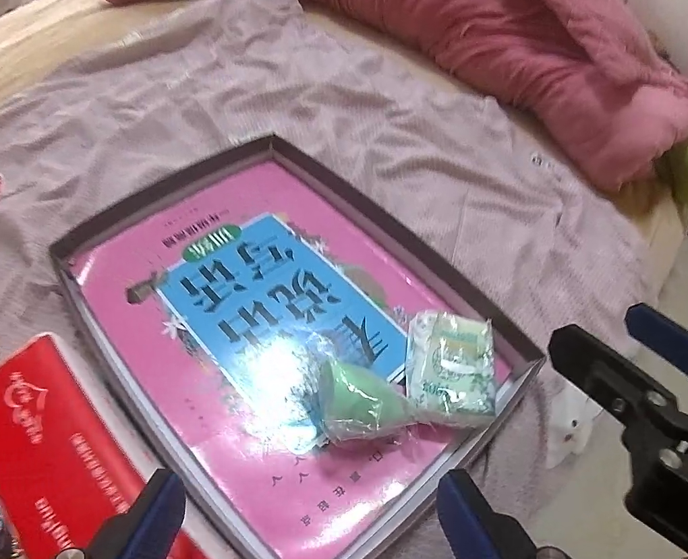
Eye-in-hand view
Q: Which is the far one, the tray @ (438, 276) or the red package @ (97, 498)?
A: tray
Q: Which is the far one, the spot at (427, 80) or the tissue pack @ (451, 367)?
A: spot at (427, 80)
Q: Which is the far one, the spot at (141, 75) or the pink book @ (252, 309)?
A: spot at (141, 75)
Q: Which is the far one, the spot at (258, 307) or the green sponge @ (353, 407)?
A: spot at (258, 307)
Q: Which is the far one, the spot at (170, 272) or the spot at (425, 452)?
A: spot at (170, 272)
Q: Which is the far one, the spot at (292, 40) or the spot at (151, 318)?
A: spot at (292, 40)
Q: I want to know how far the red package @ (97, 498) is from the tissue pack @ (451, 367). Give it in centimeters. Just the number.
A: 21.1
